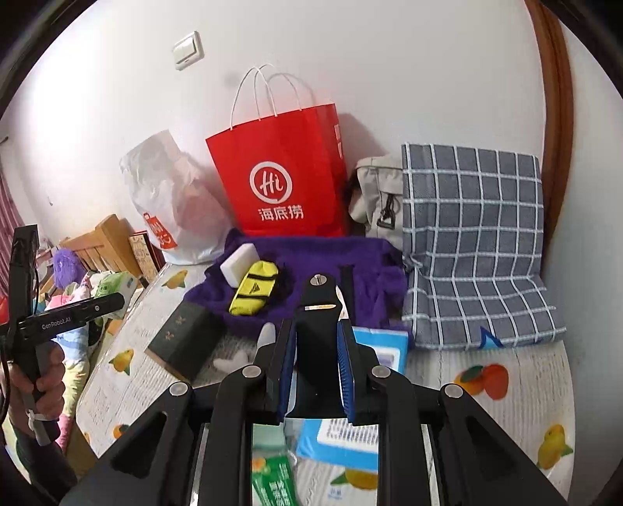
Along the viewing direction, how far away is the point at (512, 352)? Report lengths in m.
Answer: 0.235 meters
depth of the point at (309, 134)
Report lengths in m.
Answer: 0.342 meters
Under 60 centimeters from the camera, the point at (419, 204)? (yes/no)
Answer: yes
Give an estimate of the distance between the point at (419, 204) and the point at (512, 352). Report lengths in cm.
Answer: 25.6 centimeters
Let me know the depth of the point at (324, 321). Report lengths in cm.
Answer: 11.6 centimeters
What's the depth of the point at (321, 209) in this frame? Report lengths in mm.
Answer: 429 millimeters
